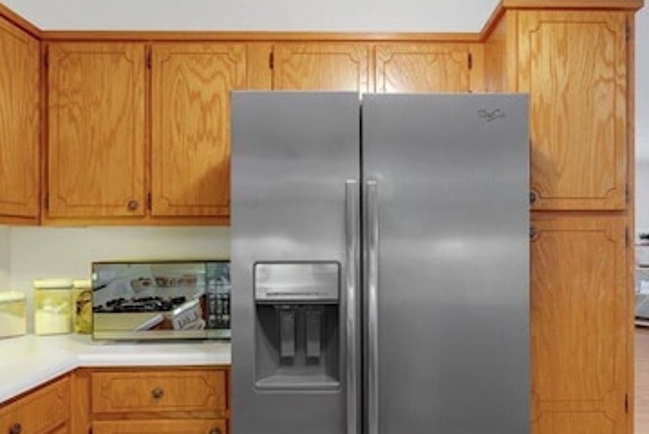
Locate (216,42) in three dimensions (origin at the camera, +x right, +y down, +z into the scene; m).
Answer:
(-0.47, -0.77, 2.32)

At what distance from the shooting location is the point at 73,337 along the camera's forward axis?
2.33 metres

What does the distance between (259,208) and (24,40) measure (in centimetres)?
136

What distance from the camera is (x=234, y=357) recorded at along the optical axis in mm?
1658

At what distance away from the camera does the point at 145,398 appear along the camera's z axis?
1.89 metres

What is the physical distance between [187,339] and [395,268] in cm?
103

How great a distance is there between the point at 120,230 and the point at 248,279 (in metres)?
1.17

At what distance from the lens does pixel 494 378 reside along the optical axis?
1602 millimetres

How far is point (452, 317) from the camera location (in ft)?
5.32

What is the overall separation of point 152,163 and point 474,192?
1.42 m

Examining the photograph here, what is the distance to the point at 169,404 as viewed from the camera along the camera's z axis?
1.89 m

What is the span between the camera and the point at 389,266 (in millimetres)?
1641

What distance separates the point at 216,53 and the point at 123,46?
40 cm

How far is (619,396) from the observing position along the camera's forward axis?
5.79 ft

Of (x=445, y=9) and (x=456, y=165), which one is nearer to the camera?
(x=456, y=165)

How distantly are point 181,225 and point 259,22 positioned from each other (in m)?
1.09

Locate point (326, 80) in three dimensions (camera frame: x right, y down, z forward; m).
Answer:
(0.02, -0.61, 2.31)

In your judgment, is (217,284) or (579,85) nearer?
(579,85)

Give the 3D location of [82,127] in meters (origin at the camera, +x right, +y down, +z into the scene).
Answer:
(-1.06, -0.39, 2.32)

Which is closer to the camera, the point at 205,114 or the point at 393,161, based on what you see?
the point at 393,161

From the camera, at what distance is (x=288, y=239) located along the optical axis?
5.47ft
